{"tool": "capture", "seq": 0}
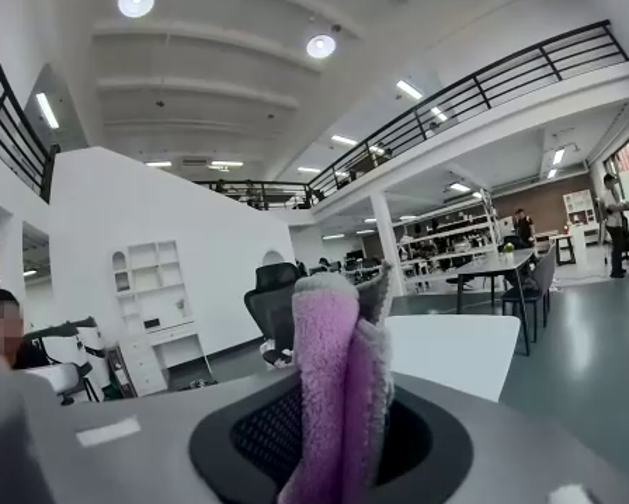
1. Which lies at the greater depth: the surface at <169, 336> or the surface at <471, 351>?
surface at <169, 336>
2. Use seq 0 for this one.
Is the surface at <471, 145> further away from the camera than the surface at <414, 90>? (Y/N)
N.
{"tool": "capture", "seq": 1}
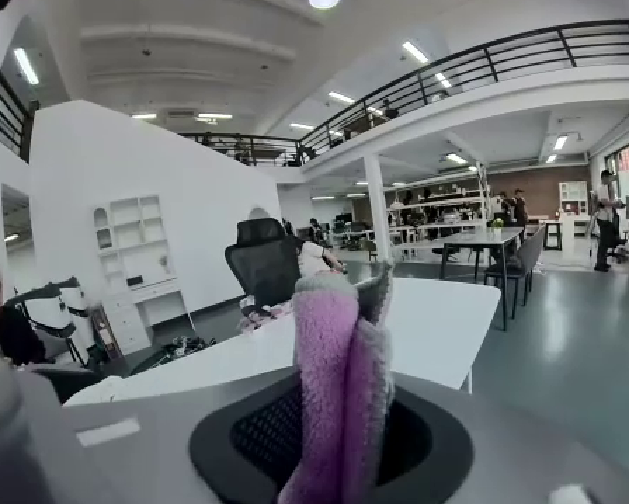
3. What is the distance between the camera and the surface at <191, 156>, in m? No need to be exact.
3.1
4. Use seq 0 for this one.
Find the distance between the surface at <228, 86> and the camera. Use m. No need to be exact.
4.9
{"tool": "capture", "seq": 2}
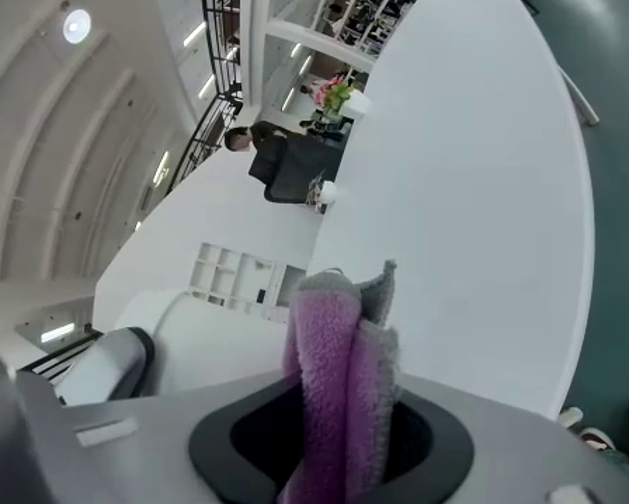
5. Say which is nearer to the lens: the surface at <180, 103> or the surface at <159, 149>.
surface at <180, 103>
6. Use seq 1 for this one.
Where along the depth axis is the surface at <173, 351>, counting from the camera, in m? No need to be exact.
1.8
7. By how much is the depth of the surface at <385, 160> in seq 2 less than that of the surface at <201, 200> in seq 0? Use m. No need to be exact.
3.1
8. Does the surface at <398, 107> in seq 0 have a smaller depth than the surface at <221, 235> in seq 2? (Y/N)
N.
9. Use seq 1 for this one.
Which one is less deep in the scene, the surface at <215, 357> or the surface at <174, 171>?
surface at <215, 357>
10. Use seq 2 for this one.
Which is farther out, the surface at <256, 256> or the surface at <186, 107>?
surface at <186, 107>
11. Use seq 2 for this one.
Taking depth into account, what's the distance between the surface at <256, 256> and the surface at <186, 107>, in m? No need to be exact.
6.4
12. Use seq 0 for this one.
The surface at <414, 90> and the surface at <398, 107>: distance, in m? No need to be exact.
0.8
